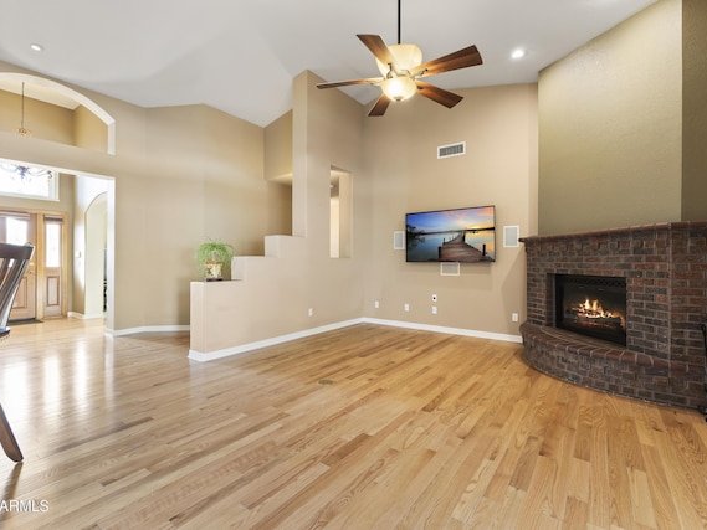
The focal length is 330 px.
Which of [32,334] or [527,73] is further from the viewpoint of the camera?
[32,334]

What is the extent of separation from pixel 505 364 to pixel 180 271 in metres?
5.25

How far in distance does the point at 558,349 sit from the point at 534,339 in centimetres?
33

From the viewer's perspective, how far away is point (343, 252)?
6222 mm

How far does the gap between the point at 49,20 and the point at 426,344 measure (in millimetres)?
5984

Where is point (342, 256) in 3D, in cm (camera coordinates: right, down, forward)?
(-20, -16, 627)

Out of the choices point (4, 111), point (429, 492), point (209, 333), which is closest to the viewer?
point (429, 492)

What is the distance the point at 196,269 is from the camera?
5.88m

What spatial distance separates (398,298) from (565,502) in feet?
14.5

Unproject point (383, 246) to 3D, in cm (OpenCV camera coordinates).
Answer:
(57, -35, 617)

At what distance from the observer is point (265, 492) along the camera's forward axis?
5.56 feet

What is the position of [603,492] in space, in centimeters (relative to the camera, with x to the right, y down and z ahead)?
(128, 117, 167)

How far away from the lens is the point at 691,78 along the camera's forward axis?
282 centimetres

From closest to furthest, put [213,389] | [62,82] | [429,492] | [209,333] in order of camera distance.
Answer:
[429,492]
[213,389]
[209,333]
[62,82]

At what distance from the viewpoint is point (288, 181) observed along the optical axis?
272 inches

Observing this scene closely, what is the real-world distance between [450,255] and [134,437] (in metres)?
4.47

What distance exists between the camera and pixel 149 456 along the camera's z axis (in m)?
2.01

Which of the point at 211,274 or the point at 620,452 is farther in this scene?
the point at 211,274

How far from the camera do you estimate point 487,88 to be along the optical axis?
5010 millimetres

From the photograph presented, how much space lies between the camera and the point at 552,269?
401cm

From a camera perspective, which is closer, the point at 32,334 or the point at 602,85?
the point at 602,85

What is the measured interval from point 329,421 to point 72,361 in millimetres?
3489

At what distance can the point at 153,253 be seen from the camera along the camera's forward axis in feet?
18.4
